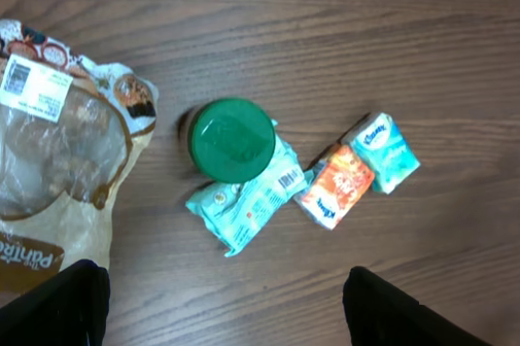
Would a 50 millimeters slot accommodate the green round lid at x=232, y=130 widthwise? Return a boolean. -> false
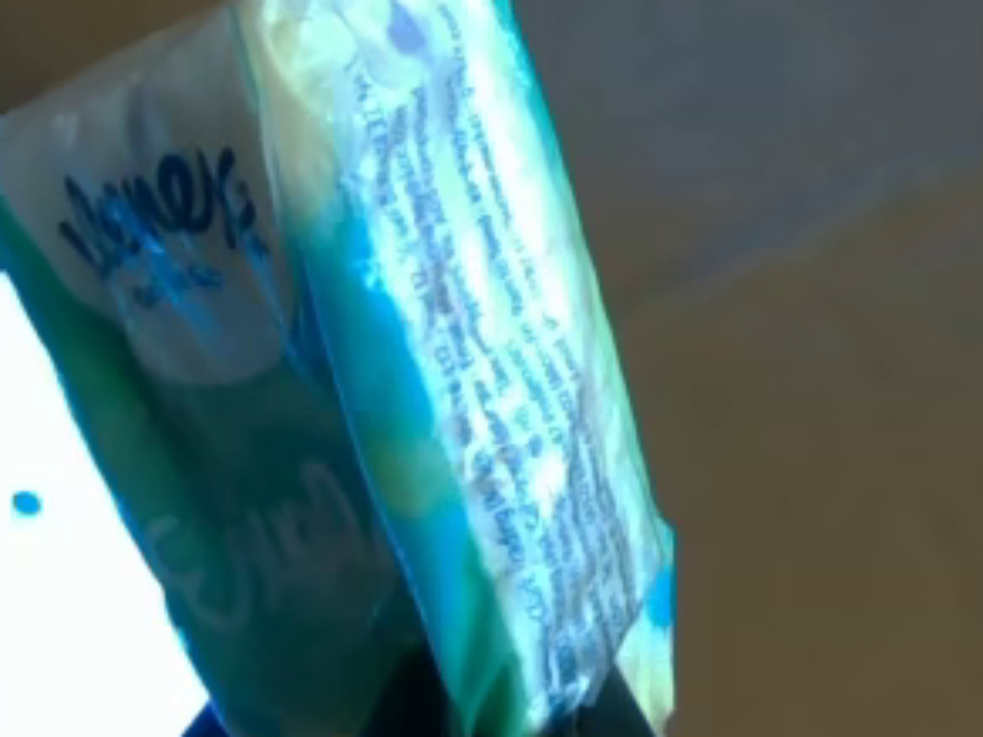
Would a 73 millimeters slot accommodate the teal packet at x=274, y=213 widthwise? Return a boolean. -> true
